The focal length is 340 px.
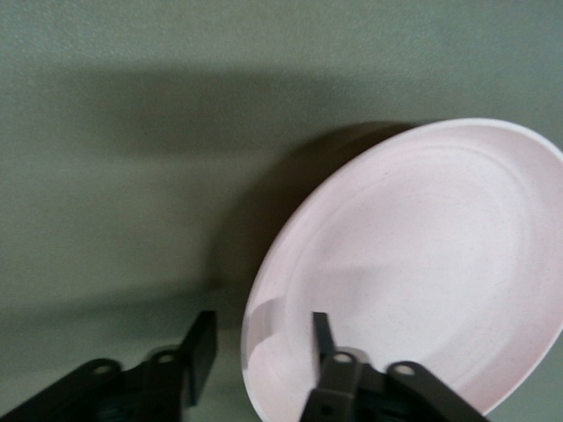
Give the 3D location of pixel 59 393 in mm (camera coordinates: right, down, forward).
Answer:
(-66, 52, 99)

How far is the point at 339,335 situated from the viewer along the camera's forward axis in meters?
0.187

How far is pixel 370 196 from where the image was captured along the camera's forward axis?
0.538ft

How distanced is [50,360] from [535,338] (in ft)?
0.873

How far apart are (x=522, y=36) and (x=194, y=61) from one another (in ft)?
0.523

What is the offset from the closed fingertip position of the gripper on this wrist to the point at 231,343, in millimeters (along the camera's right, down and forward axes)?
(-16, 3, 9)

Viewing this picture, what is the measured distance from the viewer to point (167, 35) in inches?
4.73

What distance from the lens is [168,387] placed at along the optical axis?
9.8 cm

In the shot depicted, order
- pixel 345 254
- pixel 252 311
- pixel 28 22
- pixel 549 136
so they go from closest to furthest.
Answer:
1. pixel 28 22
2. pixel 252 311
3. pixel 345 254
4. pixel 549 136

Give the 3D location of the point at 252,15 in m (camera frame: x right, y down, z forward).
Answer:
(-0.012, -0.075, 0.127)

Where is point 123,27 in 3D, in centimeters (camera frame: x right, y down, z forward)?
(-5.5, -6.4, 11.5)

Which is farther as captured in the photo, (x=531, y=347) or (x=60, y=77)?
(x=531, y=347)

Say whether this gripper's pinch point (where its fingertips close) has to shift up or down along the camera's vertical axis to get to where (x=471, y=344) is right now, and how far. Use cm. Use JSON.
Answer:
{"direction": "down", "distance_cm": 2.2}

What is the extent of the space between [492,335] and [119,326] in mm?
221

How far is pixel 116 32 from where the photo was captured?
4.54 inches

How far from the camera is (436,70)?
0.158 m

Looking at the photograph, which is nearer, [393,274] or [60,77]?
[60,77]

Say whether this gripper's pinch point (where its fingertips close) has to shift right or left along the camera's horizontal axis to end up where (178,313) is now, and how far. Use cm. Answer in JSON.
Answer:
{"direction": "left", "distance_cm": 3.9}

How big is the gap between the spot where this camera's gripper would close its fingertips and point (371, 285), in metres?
0.066

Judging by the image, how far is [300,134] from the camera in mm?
148

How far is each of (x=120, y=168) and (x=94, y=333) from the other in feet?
0.246

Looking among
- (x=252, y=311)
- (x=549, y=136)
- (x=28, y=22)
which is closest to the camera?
(x=28, y=22)

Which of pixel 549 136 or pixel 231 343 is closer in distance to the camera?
pixel 231 343

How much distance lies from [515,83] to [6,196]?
234 millimetres

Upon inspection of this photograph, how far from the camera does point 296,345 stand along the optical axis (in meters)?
0.178

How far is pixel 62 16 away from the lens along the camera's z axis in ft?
0.359

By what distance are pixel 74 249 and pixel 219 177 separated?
64 mm
